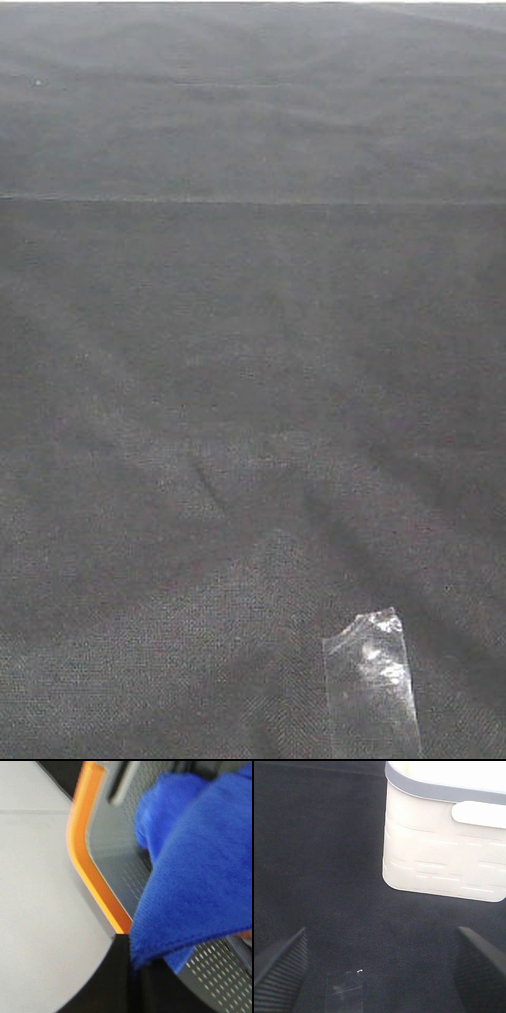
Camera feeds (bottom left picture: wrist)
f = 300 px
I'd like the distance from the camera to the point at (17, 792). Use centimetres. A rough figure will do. 66 centimetres
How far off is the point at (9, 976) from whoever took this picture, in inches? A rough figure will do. 16 inches
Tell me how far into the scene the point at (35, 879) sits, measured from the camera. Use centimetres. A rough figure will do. 53 centimetres
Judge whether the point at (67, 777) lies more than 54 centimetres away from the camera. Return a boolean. True
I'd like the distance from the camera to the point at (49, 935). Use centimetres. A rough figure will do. 48 centimetres
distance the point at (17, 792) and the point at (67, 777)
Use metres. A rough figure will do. 0.12 metres
